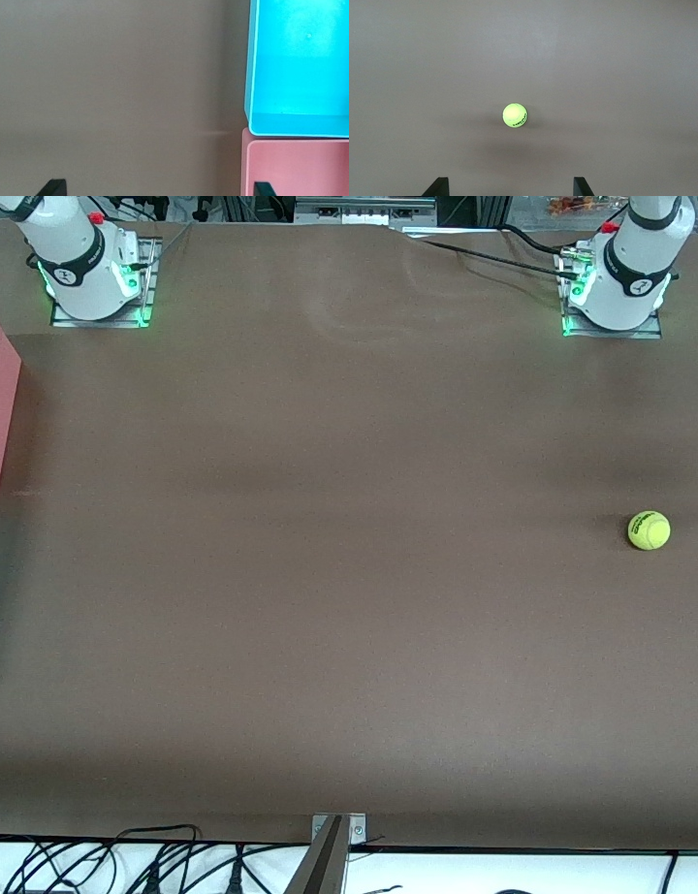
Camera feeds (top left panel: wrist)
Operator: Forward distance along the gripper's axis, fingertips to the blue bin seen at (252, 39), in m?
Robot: Roughly 0.380 meters ahead of the tips.
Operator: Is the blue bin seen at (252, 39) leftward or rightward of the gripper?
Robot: Right!
